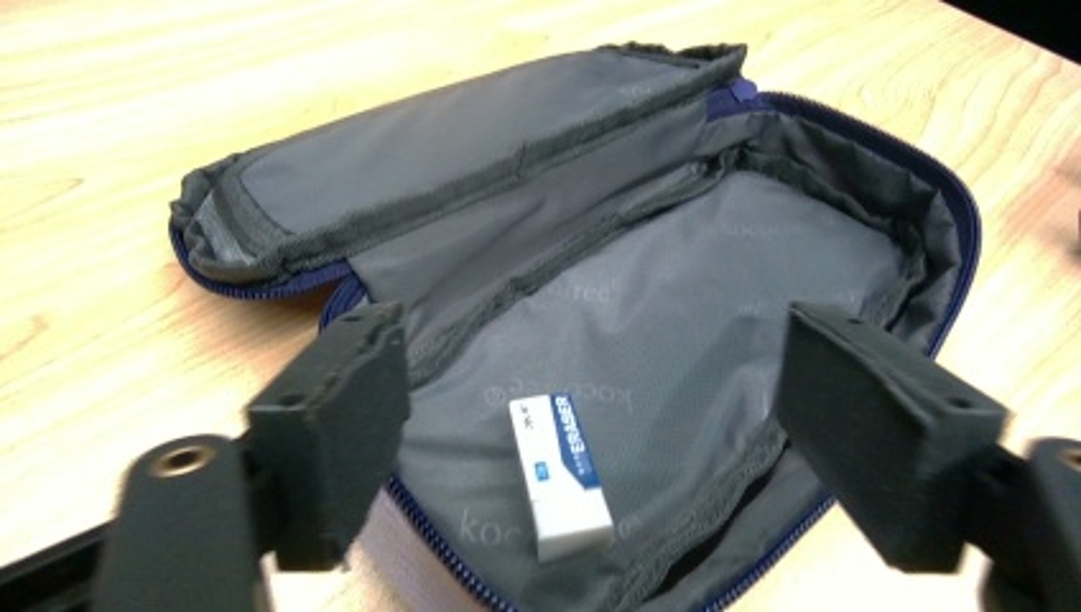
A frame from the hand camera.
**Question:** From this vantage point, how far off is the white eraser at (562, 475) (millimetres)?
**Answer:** 136 millimetres.

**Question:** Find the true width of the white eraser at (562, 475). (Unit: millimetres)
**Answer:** 17 millimetres.

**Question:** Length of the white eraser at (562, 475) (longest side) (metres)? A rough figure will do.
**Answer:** 0.04 metres.

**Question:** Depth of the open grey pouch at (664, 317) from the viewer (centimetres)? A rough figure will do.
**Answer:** 19 centimetres.

